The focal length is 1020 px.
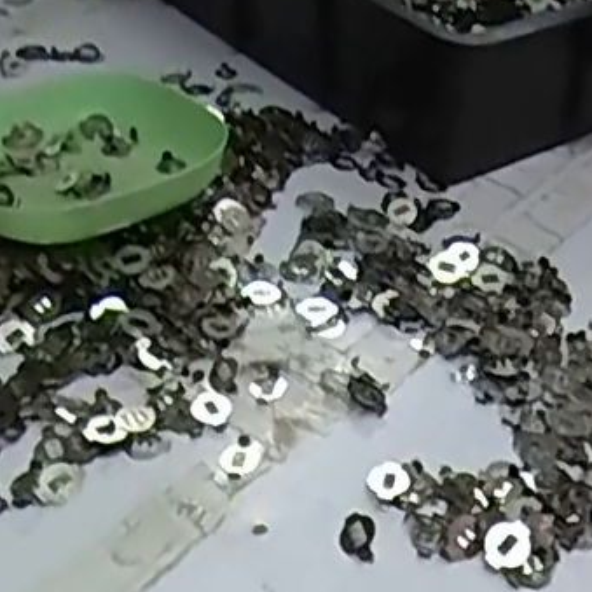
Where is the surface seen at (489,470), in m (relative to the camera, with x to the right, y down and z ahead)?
(0.085, 0.076, 0.438)

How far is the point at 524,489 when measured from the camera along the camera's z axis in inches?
16.62

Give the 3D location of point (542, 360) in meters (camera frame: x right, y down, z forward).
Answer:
(0.121, 0.032, 0.493)

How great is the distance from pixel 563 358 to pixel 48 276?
0.263 meters

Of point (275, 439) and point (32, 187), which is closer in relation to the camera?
point (275, 439)

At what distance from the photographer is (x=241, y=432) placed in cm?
45.7

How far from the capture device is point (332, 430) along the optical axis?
46.0 cm

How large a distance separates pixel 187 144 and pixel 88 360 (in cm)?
15.8

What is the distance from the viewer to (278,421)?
0.465 m

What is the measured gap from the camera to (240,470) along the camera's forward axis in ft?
1.445

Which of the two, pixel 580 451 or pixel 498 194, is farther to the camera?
pixel 498 194

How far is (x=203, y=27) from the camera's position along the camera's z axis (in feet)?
2.697

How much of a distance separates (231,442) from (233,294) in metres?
0.104

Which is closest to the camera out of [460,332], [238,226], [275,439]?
[275,439]

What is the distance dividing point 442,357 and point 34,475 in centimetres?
19.8

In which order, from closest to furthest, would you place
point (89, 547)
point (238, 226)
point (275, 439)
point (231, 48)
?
point (89, 547)
point (275, 439)
point (238, 226)
point (231, 48)

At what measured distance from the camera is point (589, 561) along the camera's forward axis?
398mm

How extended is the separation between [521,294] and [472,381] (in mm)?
74

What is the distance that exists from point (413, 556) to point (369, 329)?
145 mm

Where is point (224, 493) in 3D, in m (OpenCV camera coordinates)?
(-0.030, 0.083, 0.432)

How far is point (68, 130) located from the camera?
23.87 inches

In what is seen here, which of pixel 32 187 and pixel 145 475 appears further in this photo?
pixel 32 187

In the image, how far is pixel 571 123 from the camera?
0.679 metres
